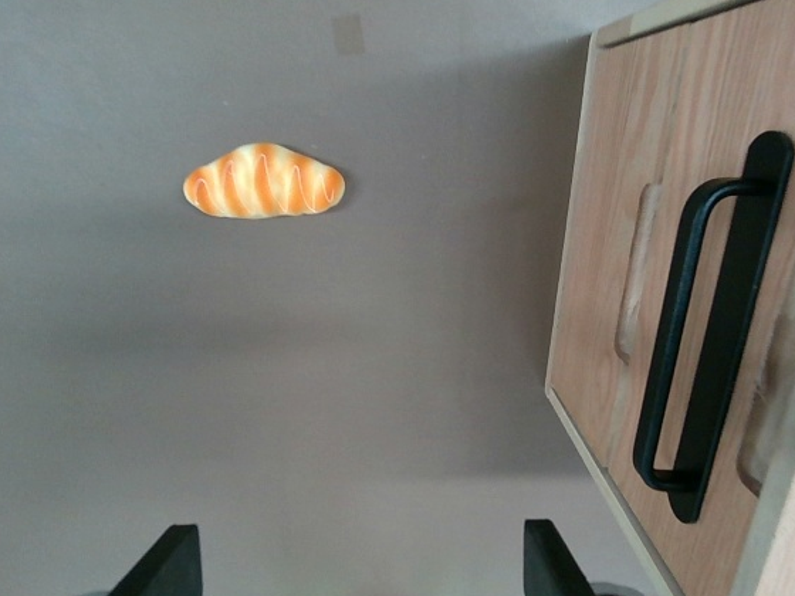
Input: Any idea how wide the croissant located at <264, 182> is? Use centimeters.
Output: Looks like 6.2 centimeters.
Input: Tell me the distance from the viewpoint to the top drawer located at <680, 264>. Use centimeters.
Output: The camera is 26.0 centimeters from the top drawer located at <680, 264>.
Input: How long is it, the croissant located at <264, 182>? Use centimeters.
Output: My estimate is 13.5 centimeters.
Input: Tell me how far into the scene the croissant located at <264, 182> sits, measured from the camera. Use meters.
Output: Maybe 0.460 meters.
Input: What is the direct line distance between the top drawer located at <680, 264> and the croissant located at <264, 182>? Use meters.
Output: They're about 0.331 meters apart.
